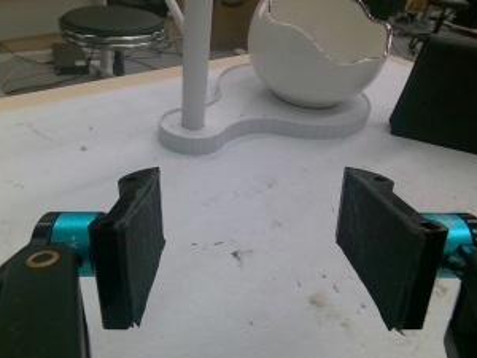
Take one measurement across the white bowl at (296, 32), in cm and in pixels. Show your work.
Real size ≈ 13.0 cm
Edge pixels: (250, 54), (387, 54)
Size in the image = 387 - 250 = 137 px
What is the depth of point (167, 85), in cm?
39.4
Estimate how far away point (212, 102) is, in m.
0.335
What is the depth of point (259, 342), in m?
0.165
